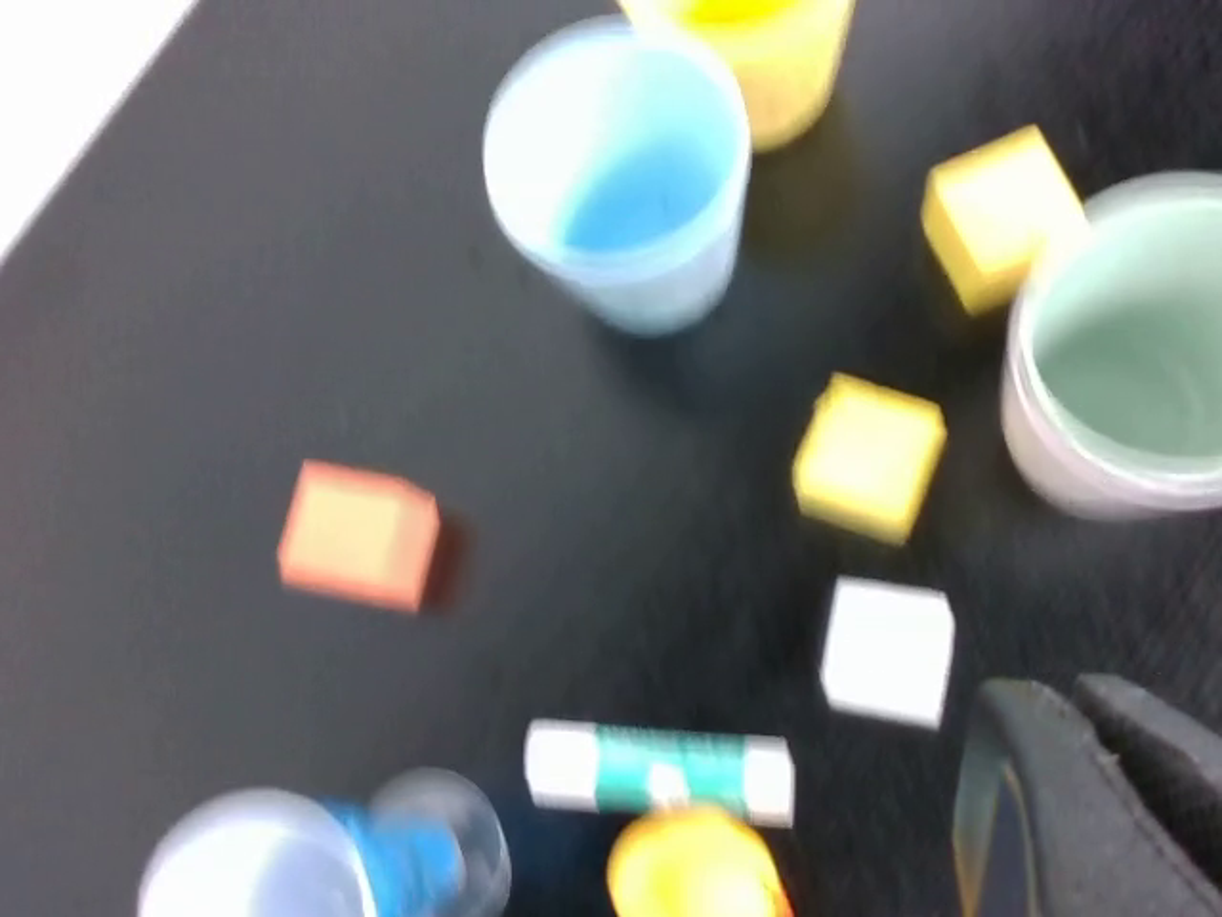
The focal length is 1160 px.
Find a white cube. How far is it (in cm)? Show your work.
Pixel: (888, 656)
Edge pixels: (825, 641), (951, 663)
Size in pixels = sqrt((951 - 825)^2 + (663 - 641)^2) = 128 px
Physical size: about 3.8 cm
Depth = focal length * physical size / size in pixels = 1160 * 3.8 / 128 = 34.4 cm
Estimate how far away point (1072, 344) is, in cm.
38.3
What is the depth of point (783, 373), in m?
0.416
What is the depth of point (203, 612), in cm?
43.3
